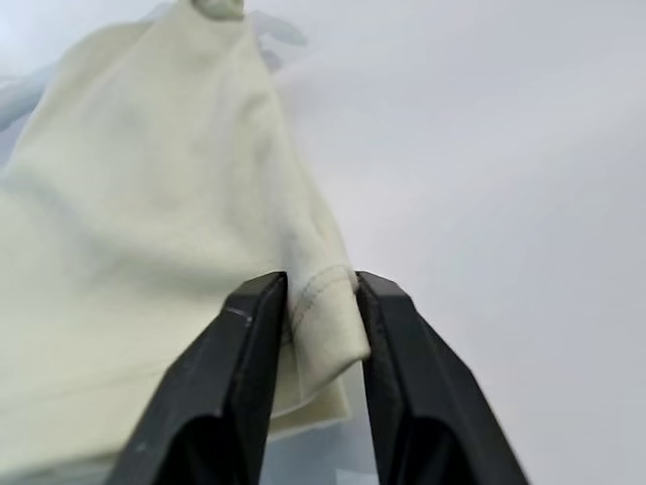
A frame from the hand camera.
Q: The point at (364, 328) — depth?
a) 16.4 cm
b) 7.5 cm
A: b
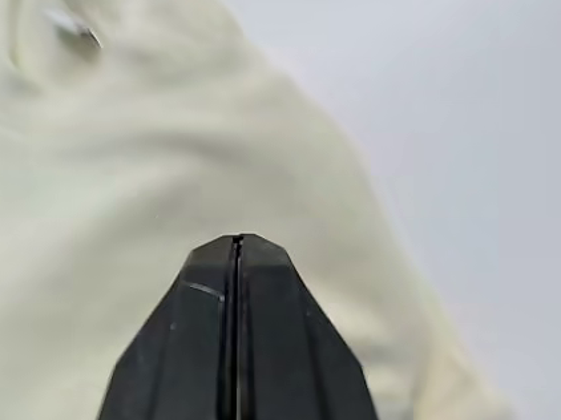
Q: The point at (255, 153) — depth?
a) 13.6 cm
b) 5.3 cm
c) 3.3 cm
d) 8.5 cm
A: a
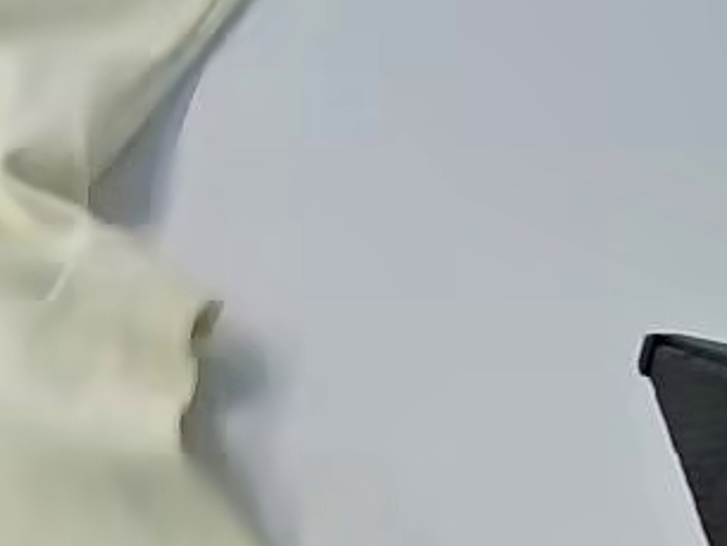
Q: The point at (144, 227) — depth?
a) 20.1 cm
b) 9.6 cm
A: a
